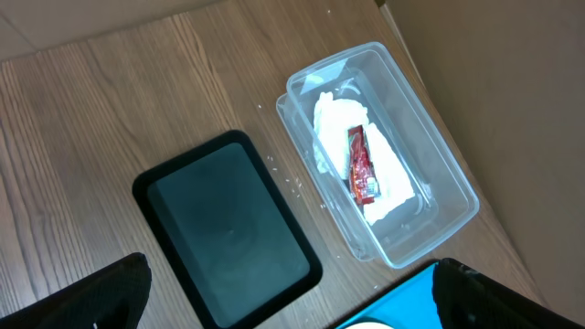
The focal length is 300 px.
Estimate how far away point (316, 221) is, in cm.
50.1
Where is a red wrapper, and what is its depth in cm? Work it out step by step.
Location: (364, 187)
Opposite edges: (349, 130), (368, 203)
Size in pixels = √((368 - 349)² + (203 - 130)²) = 75 px
Physical size ≈ 12.8 cm
Distance from the camera = focal length · physical size / size in pixels = 300 · 12.8 / 75 = 51.2 cm
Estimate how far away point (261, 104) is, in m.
0.523
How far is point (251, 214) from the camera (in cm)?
47.7
